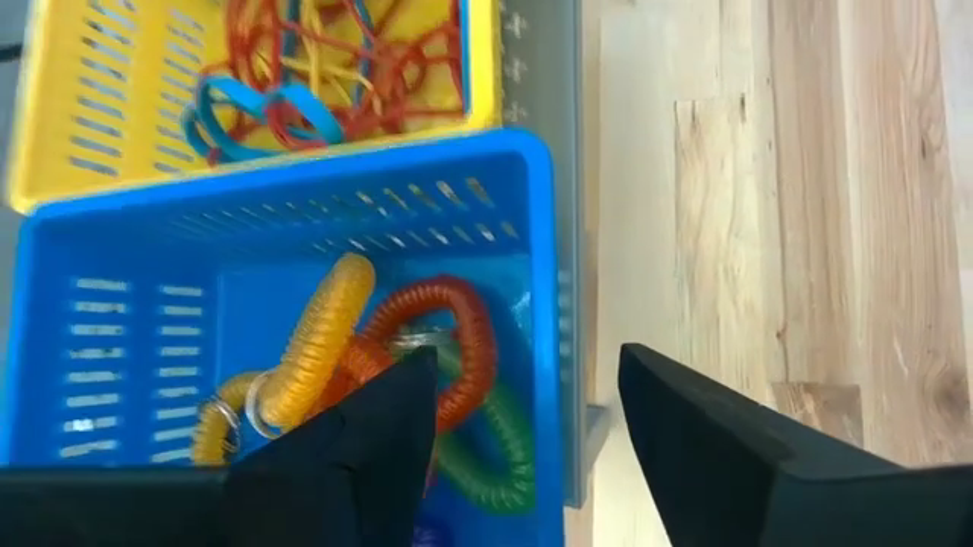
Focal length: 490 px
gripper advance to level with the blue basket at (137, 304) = 49mm
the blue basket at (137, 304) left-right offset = 125mm to the left
